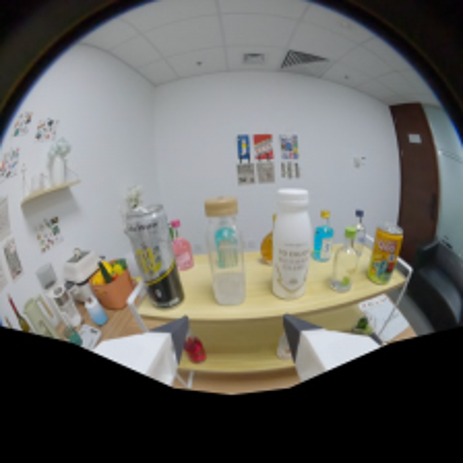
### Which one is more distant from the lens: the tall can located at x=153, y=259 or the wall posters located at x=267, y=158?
the wall posters

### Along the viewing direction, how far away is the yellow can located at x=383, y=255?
20 centimeters

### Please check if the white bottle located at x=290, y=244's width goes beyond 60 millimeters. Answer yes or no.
no

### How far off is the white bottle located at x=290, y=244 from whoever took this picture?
21 centimeters

